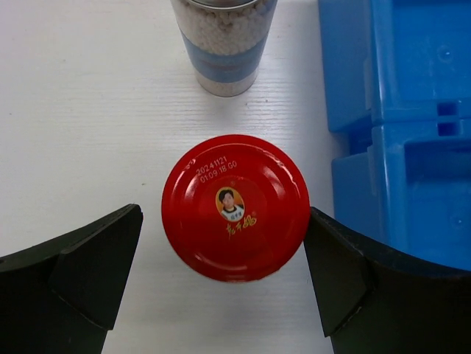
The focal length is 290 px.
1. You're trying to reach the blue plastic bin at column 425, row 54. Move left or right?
I'd say right.
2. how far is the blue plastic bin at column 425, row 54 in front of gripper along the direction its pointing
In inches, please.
6.8 inches.
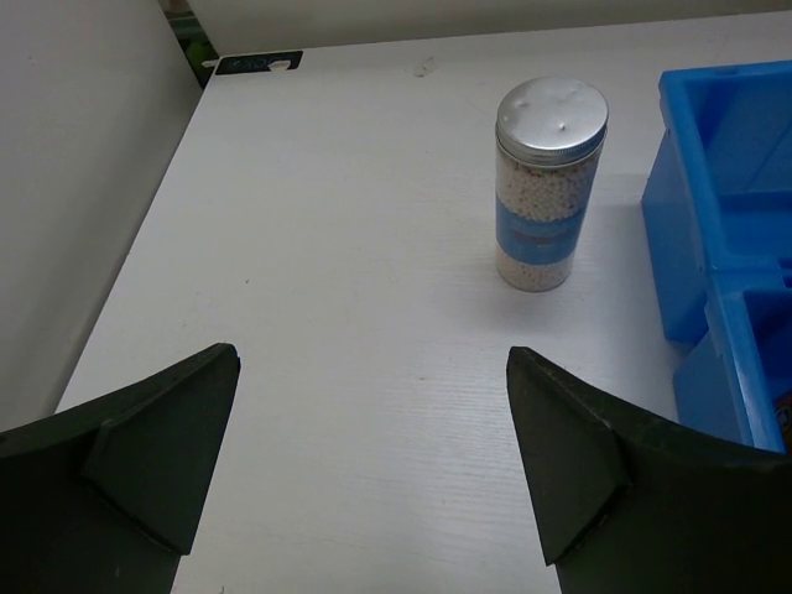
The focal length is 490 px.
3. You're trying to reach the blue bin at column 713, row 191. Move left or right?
I'd say right.
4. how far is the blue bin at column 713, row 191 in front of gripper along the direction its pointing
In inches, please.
5.2 inches.
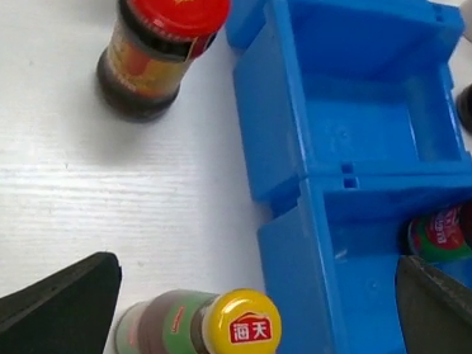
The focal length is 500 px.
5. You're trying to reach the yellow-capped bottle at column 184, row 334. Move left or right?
I'd say left.
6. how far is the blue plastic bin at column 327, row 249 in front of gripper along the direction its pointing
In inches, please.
4.2 inches.
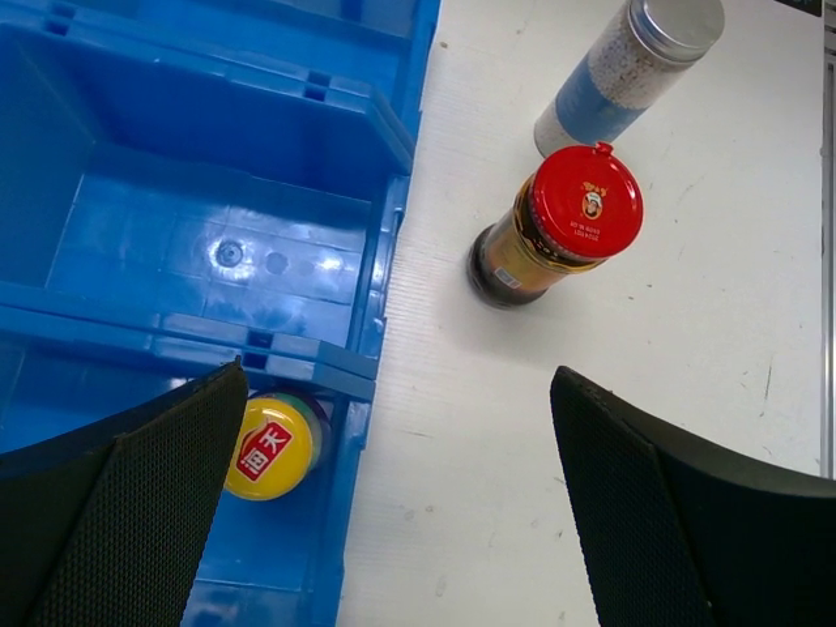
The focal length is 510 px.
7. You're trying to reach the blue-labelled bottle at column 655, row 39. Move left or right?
I'd say right.
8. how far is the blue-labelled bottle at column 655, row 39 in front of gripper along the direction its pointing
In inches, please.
9.4 inches.
